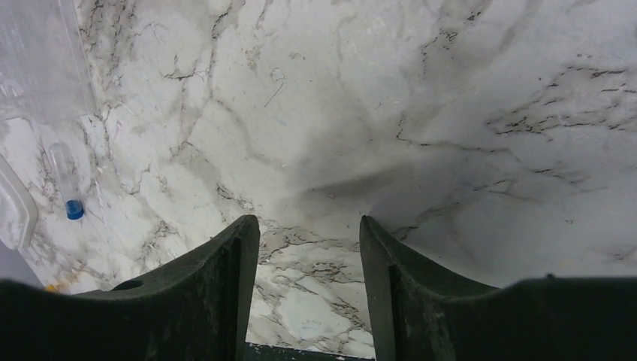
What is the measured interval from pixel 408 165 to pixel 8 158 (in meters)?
0.483

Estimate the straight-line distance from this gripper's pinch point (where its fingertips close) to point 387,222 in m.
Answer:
0.035

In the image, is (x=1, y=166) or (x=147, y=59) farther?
(x=1, y=166)

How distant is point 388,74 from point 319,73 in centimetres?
2.9

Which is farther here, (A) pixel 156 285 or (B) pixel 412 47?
(B) pixel 412 47

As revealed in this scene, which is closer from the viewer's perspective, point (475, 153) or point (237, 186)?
point (475, 153)

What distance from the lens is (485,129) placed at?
110 mm

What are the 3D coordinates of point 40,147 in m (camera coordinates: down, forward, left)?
(-0.034, 0.320, 0.279)

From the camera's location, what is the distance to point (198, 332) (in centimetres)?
7.6

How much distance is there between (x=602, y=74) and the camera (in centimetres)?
8.9

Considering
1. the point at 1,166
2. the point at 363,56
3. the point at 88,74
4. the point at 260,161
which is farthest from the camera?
the point at 1,166

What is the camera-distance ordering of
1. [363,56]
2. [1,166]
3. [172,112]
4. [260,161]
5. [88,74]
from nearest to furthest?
[363,56], [260,161], [172,112], [88,74], [1,166]

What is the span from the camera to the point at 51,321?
39 millimetres

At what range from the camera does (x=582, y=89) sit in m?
0.092

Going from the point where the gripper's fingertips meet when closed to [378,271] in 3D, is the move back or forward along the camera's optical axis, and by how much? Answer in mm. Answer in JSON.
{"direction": "back", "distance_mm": 50}

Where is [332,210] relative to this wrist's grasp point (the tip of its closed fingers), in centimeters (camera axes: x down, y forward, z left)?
(-0.5, 1.0, -1.1)

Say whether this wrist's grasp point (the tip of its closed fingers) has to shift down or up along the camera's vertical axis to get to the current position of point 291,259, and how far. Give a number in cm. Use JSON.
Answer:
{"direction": "down", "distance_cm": 2.6}

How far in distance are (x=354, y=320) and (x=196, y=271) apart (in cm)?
12.7

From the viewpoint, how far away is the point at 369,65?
121 millimetres

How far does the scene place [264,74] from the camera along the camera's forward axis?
5.78 inches

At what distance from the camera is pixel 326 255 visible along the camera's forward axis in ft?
0.571

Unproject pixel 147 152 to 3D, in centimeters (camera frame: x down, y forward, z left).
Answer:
(-2.1, 22.3, 11.9)

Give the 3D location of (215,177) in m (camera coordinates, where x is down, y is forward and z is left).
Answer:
(-0.003, 0.196, 0.063)

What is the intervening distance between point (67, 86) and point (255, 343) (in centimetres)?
24.4

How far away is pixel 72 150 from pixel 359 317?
0.281 metres

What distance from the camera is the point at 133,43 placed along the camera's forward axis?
0.184 meters

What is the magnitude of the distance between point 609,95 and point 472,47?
3.9 cm
